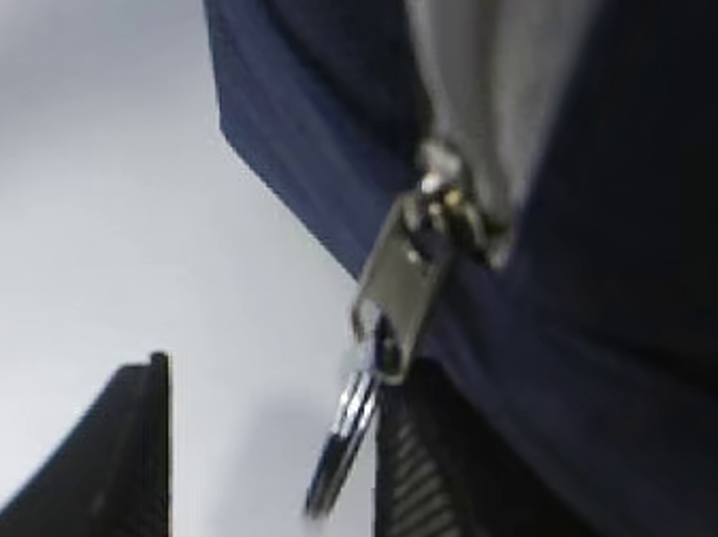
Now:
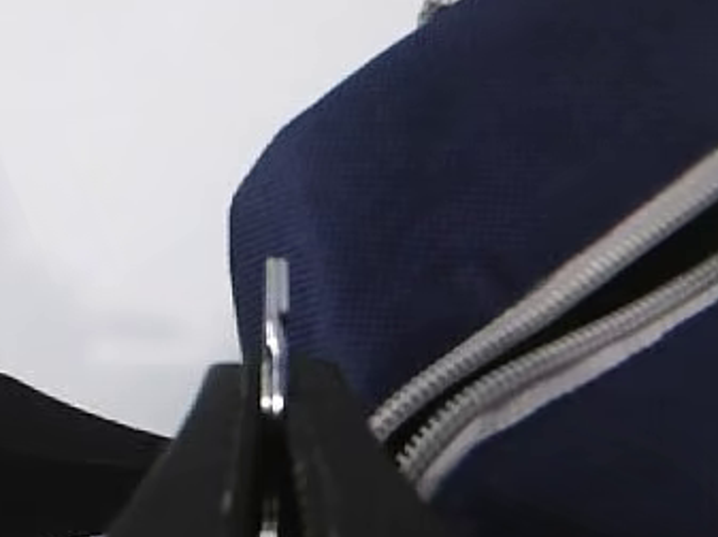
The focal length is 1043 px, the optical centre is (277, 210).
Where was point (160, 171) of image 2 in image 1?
out of view
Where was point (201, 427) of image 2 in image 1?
on the gripper
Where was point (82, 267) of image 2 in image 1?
out of view
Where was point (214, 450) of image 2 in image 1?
on the gripper
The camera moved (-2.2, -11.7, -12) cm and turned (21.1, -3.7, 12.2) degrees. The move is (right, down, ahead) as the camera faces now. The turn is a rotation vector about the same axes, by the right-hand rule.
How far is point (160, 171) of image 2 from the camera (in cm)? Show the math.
Match in image 1: out of view, so can't triangulate
Depth by eye ~ 58.3 cm
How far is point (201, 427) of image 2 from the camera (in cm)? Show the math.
Match in image 1: it moves with the camera, so can't triangulate
Depth by eye ~ 9.8 cm
